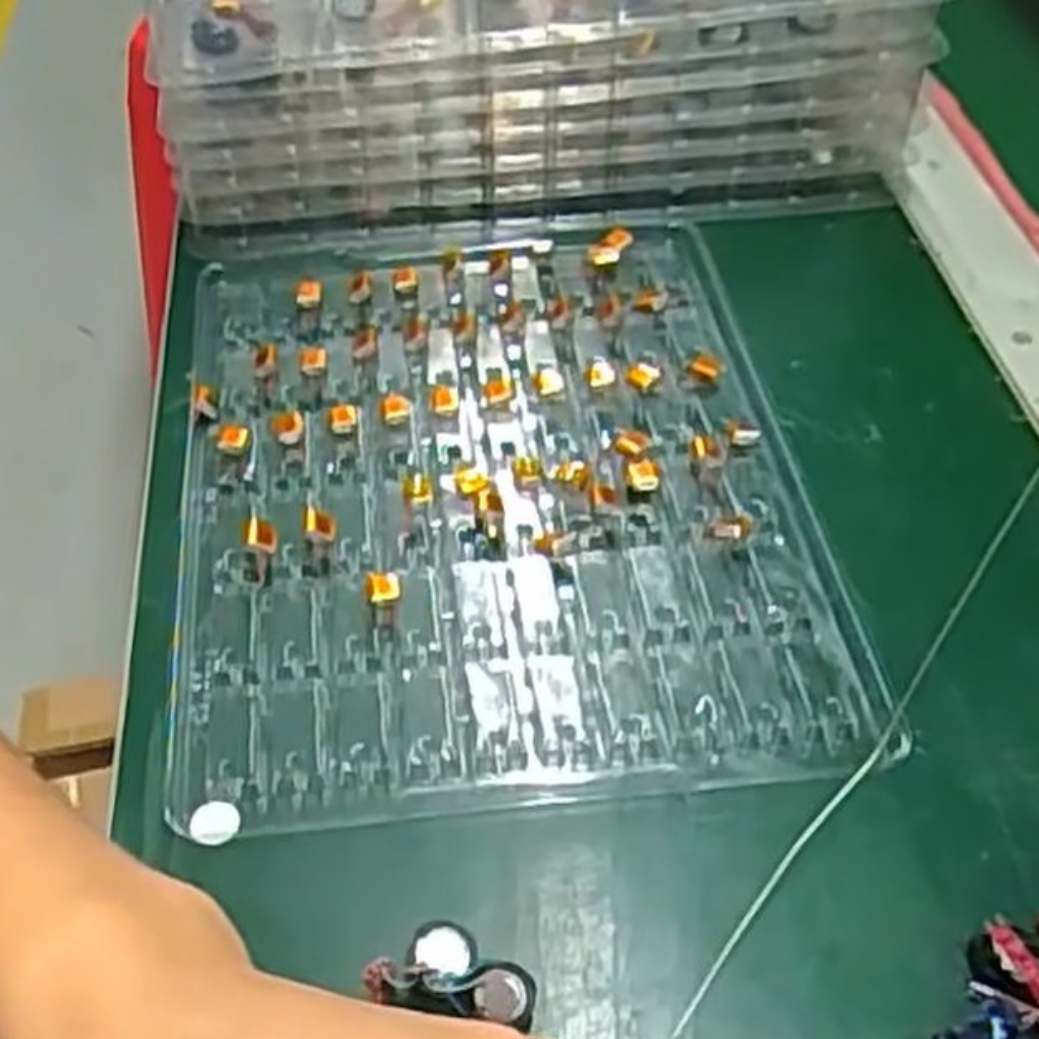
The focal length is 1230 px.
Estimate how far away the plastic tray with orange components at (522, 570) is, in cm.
40.4
